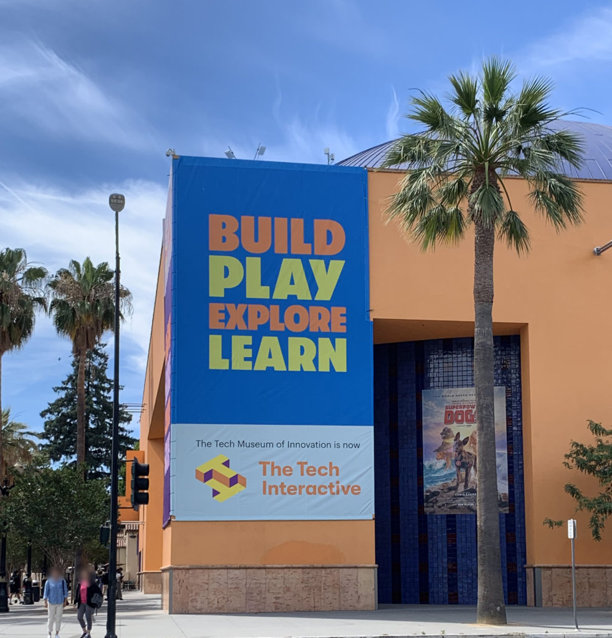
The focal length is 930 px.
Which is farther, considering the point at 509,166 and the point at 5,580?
the point at 5,580

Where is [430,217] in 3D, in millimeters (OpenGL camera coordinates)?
(2935, 2405, -22031)

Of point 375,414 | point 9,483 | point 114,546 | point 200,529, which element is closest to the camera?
point 114,546

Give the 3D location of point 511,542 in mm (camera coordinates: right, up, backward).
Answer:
(6083, -6598, -27562)

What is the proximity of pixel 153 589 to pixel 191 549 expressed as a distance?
21.7m

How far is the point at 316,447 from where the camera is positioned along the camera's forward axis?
83.3 ft

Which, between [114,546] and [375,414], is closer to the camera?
[114,546]

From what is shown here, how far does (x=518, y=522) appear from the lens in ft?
90.6

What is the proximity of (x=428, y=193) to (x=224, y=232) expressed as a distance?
6.59 metres

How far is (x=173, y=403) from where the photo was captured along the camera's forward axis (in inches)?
974

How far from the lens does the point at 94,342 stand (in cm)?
4447

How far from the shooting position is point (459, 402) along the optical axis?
28609mm

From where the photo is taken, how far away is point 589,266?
1089 inches

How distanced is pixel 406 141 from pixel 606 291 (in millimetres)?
9119

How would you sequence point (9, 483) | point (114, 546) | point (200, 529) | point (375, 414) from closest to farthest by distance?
point (114, 546) < point (200, 529) < point (375, 414) < point (9, 483)

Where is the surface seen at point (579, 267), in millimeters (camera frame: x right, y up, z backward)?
(8080, 1520, -27594)

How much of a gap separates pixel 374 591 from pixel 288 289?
8.49 meters

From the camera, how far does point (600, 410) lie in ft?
88.6

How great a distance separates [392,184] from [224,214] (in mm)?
5056

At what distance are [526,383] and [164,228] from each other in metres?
13.1

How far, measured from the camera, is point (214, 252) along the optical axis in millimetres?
25844

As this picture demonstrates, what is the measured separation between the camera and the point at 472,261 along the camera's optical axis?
89.6 feet

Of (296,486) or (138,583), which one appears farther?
(138,583)
